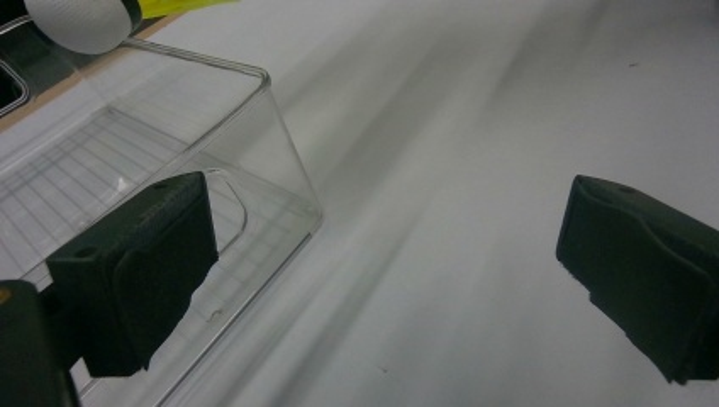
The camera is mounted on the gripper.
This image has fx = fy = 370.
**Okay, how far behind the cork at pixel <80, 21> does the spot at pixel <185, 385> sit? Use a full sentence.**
Taking the cork at pixel <80, 21> as the reference, the spot at pixel <185, 385> is farther away by 1.1 inches.

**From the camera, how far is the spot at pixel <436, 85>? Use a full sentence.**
In camera coordinates, the spot at pixel <436, 85> has a depth of 9.1 inches.

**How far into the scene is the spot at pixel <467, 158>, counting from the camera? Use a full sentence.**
The range from the camera to the spot at pixel <467, 158> is 7.4 inches.

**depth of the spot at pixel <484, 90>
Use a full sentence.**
Seen from the camera, the spot at pixel <484, 90> lies at a depth of 8.6 inches.

